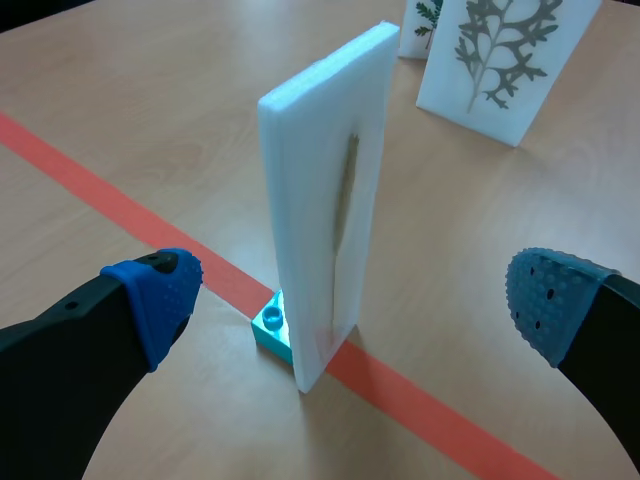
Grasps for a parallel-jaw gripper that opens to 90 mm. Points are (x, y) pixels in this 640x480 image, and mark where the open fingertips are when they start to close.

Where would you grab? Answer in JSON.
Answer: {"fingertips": [[204, 264], [424, 105]]}

